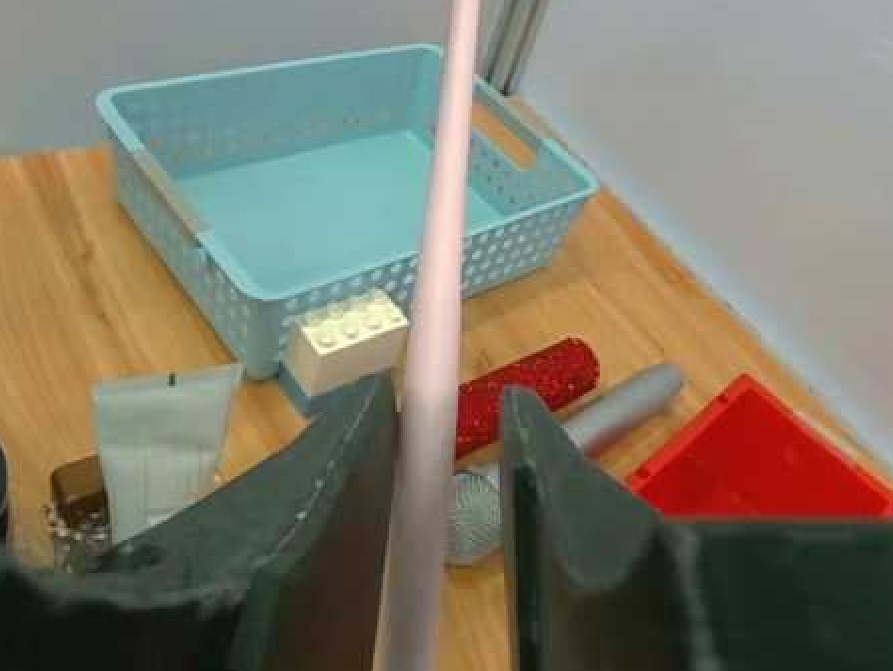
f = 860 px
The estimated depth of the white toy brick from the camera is forty-nine centimetres.
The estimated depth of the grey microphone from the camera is fifty-seven centimetres.
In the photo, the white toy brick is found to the left of the gripper.
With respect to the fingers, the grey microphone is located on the right.
